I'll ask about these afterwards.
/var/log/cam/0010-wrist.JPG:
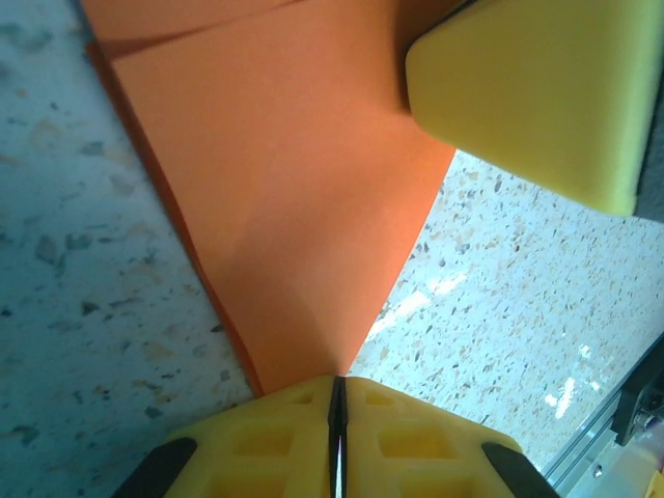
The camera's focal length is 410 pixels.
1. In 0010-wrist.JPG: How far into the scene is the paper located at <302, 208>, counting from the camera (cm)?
7.1 cm
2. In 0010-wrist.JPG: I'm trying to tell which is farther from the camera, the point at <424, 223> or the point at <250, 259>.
the point at <424, 223>
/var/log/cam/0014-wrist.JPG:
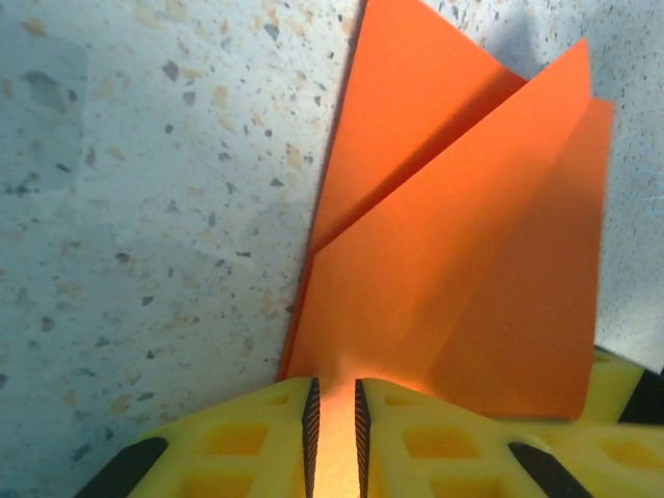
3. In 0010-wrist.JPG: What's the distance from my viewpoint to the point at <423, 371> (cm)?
11.5 cm
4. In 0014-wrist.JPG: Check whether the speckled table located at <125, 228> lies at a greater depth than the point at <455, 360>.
no
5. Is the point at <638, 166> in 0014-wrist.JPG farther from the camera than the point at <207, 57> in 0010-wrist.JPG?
yes
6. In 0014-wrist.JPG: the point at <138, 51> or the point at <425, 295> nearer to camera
the point at <138, 51>
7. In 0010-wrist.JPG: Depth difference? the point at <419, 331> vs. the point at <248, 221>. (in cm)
4.2 cm
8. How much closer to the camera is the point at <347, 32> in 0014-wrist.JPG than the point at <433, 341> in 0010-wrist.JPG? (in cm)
3.2 cm
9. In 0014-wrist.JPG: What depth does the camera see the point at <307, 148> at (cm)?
8.1 cm
